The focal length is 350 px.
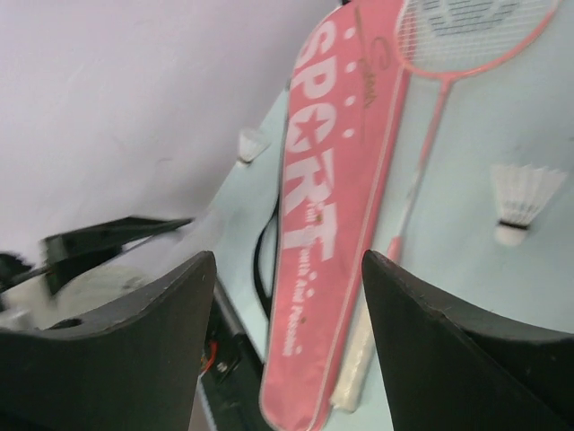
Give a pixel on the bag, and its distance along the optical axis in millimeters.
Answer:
[332,216], 509 millimeters

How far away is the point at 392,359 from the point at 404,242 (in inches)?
13.49

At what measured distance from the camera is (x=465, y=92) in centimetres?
43.6

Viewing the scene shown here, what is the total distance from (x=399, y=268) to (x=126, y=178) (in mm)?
742

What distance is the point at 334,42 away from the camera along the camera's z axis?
61.7cm

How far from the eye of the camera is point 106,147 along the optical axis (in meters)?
0.691

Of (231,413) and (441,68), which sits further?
(231,413)

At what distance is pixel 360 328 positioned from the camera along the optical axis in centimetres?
40.8

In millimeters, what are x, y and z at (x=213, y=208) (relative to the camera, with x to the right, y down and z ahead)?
(-171, -20, 778)

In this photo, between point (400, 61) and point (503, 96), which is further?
point (400, 61)

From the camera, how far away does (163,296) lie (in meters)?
0.094

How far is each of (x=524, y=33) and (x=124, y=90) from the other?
637 millimetres

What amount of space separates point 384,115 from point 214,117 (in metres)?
0.408

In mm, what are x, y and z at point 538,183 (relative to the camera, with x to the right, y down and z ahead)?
(248, -34, 348)

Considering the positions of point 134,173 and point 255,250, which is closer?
point 255,250

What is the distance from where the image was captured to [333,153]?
537 mm

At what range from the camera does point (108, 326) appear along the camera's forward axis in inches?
2.84

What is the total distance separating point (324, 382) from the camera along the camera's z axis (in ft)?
1.387
